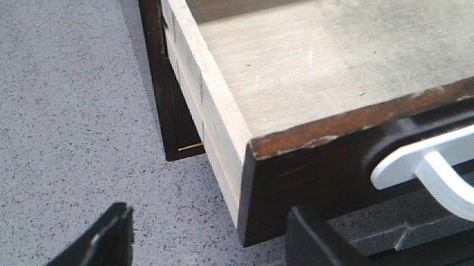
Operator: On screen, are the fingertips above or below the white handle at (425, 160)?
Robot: below
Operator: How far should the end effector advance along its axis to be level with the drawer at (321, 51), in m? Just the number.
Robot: 0.183
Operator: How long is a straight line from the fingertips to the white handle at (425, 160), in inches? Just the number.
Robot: 4.0
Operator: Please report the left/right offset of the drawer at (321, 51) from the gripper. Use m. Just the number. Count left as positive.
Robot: -0.080
